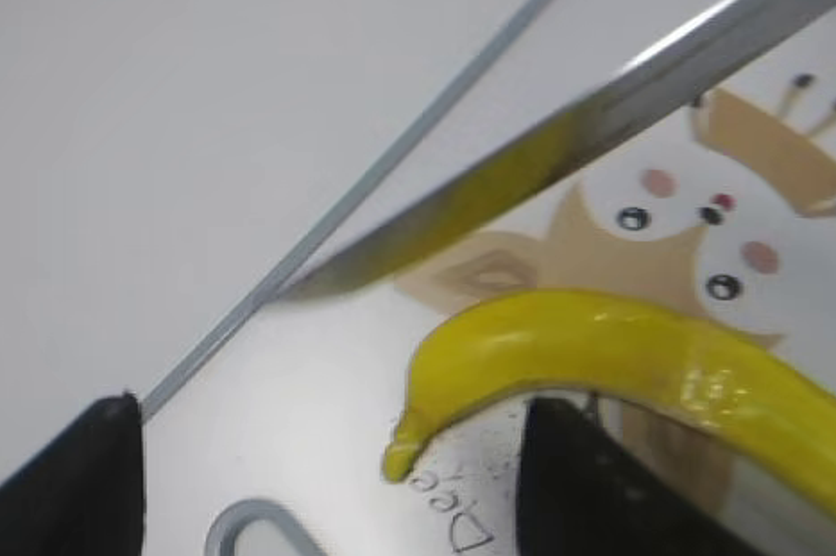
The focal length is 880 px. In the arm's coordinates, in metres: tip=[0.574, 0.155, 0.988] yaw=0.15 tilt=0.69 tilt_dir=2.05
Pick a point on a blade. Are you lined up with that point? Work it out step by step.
Blade: pixel (595, 115)
Going straight down, the gripper lands at: (475, 485)
Offset right in the image ≈ 0.054 m
Offset up in the image ≈ 0.143 m
Image right, in the arm's axes = (cos(yaw), sin(yaw)) = (cos(0.15), sin(0.15)) = (0.989, 0.149)
Image up, in the arm's axes = (-sin(yaw), cos(yaw)) = (-0.149, 0.989)
Move = offset right × image right + offset up × image up = 0.054 × (0.989, 0.149) + 0.143 × (-0.149, 0.989) = (0.032, 0.149) m
Goal = tip + move = (0.574, 0.155) + (0.032, 0.149) = (0.606, 0.304) m
Distance to move = √(0.032² + 0.149²) = 0.152 m
Lined up (within 0.02 m)? 0.152 ≥ 0.02, so no
